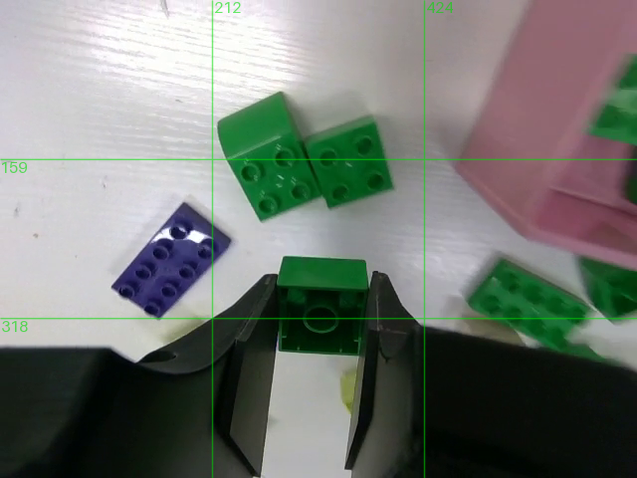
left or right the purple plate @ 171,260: left
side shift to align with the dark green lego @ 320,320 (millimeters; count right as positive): +7
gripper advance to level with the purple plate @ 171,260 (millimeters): 37
